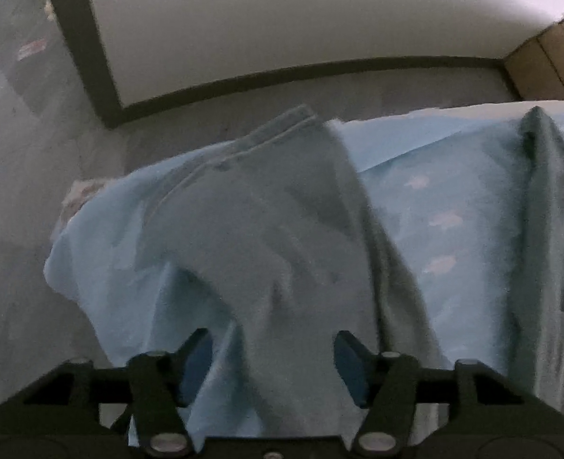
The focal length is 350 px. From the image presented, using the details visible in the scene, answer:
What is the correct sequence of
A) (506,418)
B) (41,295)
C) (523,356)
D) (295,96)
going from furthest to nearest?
(295,96)
(41,295)
(523,356)
(506,418)

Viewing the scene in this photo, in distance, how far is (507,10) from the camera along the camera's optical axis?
77.4 cm

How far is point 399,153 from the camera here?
351 millimetres

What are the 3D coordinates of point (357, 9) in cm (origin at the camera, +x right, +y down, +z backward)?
(17.8, -52.3, -70.5)

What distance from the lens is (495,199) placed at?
1.222 ft

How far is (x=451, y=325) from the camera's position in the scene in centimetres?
32.7

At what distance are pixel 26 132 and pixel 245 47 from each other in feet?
2.090

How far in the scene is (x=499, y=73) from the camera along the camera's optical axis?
4.033ft

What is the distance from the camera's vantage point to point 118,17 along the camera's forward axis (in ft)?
1.622

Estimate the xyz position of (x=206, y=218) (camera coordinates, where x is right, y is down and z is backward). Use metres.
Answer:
(-0.058, -0.009, -0.267)

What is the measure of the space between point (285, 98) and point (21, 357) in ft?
3.203

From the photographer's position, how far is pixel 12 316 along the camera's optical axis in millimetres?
656

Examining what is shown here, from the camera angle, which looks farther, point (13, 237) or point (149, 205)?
point (13, 237)

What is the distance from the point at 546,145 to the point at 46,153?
1.075m

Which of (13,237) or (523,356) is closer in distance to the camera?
(523,356)

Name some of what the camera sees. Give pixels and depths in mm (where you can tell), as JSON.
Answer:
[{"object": "blue-grey trousers", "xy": [265, 234]}, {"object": "bed", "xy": [445, 177], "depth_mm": 360}]

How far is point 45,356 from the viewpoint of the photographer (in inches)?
25.97

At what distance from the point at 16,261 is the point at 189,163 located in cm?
71.8
